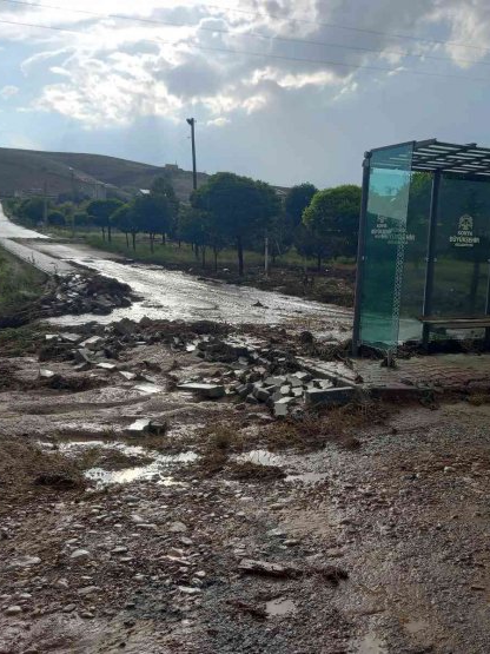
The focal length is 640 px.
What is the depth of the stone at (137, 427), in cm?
721.5
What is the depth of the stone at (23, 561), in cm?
429.9
